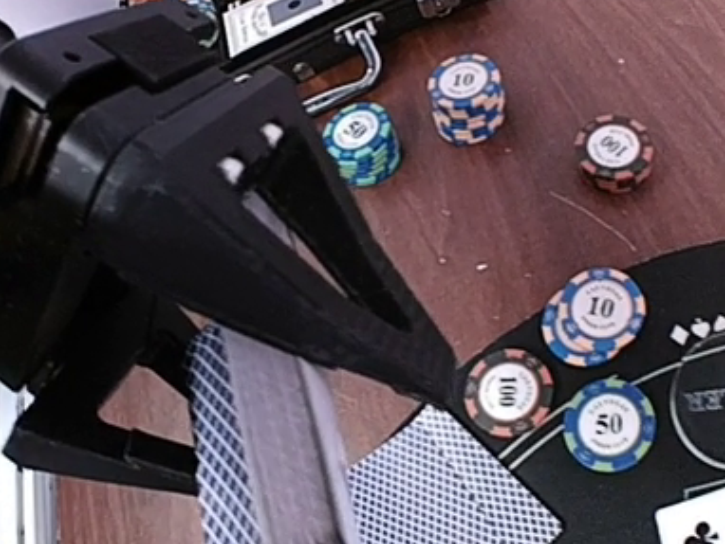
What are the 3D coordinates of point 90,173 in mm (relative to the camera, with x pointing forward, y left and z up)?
(91, 41, 15)

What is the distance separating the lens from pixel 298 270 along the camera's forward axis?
113mm

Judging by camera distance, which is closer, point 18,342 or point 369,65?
point 18,342

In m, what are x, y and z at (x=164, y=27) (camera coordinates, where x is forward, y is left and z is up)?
(0.120, 0.039, 0.050)

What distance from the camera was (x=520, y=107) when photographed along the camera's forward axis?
0.355 m

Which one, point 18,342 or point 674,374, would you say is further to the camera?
point 674,374

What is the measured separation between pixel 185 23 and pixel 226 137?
36 mm

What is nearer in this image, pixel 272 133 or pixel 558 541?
pixel 272 133

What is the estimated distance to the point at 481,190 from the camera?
1.119ft

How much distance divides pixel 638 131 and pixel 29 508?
424mm

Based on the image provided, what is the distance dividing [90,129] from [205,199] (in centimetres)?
2.1

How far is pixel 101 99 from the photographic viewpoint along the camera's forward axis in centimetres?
10.1

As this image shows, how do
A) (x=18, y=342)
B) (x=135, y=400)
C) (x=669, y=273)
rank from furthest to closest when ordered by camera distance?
(x=135, y=400) > (x=669, y=273) > (x=18, y=342)

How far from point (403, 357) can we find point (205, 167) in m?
0.053

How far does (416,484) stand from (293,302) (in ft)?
0.643

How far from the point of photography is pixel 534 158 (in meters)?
0.337

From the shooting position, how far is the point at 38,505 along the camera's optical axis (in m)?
0.358

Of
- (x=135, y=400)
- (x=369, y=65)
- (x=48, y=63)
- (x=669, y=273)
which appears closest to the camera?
(x=48, y=63)

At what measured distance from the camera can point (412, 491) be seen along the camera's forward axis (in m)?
0.279

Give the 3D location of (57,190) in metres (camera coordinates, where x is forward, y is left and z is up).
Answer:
(0.094, 0.048, 0.013)

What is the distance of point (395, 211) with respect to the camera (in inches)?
13.99

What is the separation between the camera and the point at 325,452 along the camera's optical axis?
0.341 feet

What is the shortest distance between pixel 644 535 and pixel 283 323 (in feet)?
0.672
